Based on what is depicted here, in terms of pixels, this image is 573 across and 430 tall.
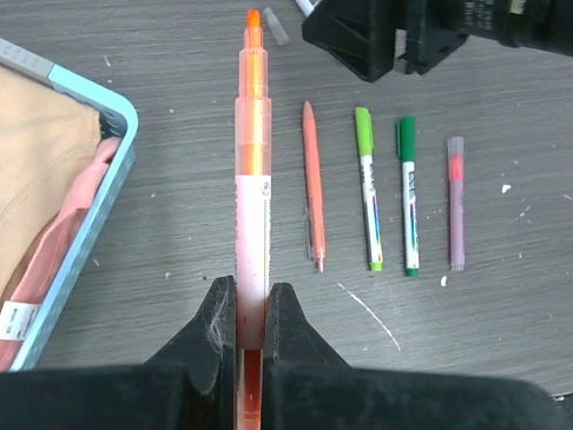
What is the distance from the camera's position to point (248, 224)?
12.3 centimetres

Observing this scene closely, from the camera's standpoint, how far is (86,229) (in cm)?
27.9

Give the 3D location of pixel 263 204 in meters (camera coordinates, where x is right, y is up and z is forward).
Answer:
(-0.006, 0.003, 0.124)

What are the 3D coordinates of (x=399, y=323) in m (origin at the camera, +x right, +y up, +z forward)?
(0.096, -0.093, 0.399)

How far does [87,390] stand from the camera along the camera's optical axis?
33 mm

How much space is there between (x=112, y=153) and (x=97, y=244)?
0.098 m

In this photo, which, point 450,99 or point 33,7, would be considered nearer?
point 33,7

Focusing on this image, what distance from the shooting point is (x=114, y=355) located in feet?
1.139

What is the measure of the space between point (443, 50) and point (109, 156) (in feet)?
0.695

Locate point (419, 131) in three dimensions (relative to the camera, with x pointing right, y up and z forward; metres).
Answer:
(0.118, 0.075, 0.427)

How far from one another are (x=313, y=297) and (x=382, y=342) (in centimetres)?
7.1

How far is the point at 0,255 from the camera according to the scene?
0.267 metres

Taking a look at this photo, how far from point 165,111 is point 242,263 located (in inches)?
11.41

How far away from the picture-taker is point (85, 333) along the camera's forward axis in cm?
34.5

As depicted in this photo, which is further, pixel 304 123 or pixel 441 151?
pixel 441 151

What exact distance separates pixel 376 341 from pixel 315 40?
0.243 metres

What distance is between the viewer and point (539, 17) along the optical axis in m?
0.212

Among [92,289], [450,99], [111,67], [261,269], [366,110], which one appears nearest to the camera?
[261,269]

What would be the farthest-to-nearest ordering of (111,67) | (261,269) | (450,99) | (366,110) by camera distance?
1. (450,99)
2. (366,110)
3. (111,67)
4. (261,269)

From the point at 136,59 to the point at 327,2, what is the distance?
175mm

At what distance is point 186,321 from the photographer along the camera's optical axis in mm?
362

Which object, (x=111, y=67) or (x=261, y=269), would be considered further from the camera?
(x=111, y=67)

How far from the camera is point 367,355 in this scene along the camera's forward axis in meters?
0.389
